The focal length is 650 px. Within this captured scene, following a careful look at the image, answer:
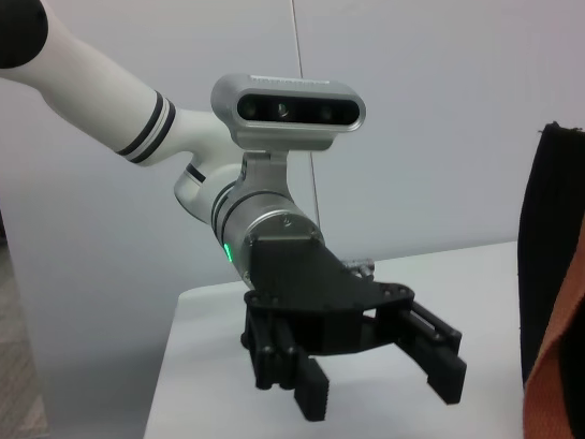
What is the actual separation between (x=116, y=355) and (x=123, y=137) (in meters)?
0.438

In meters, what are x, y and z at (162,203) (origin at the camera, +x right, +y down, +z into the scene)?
(-0.165, -0.020, 0.828)

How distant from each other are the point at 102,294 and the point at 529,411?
646 millimetres

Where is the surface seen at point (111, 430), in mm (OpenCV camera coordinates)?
(-243, 284, 879)

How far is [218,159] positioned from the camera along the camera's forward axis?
1.865 feet

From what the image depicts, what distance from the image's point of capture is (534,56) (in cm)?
82.7

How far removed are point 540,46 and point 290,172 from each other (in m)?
0.353

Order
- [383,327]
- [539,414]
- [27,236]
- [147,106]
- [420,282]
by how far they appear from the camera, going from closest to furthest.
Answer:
[539,414], [383,327], [147,106], [420,282], [27,236]

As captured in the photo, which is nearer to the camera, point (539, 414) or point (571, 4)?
point (539, 414)

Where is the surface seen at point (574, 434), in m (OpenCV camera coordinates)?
(0.130, 0.099, 0.300)

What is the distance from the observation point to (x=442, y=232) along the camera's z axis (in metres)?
0.864

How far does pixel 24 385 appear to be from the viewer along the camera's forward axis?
6.656 feet

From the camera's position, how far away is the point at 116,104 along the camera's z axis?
0.495 meters

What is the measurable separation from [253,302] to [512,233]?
613 mm

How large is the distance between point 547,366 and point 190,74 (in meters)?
0.604

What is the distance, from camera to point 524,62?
0.828 meters

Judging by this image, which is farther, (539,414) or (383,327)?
(383,327)

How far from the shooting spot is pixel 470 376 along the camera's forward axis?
0.495 meters

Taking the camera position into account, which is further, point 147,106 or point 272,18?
point 272,18

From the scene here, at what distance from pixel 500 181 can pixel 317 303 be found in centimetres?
58.1

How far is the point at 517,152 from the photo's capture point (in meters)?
0.850

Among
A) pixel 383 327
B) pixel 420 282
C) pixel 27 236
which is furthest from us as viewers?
pixel 27 236

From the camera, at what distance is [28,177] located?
81.0 centimetres
